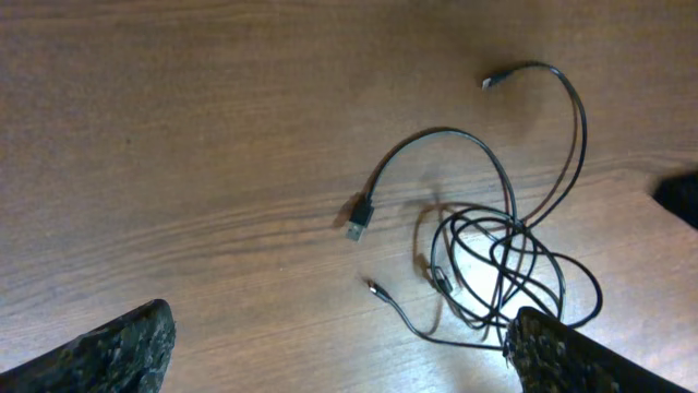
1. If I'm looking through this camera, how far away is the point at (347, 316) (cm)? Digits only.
29.7
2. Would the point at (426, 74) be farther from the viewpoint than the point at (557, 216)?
nope
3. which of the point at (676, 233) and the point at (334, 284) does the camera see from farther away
point at (676, 233)
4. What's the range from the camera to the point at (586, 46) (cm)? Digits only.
31.1
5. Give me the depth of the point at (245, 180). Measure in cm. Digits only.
25.6
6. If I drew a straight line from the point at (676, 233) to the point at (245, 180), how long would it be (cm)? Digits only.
45.7
